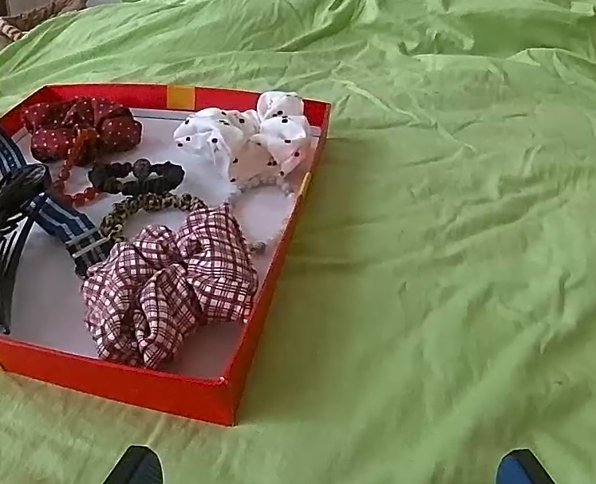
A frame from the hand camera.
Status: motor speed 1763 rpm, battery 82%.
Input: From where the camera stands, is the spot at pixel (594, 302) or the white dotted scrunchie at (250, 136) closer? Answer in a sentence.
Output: The spot at pixel (594, 302) is nearer the lens.
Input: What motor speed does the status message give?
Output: The motor speed is 1763 rpm.
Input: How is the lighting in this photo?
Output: Soft and fairly even
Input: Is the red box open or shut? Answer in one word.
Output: Open
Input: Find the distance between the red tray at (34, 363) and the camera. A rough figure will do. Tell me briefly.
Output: Maybe 184mm.
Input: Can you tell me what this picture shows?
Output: A red box holding scrunchies, bead bracelets and other accessories sits on a wrinkled green sheet, with two dark gripper tips at the bottom edge.
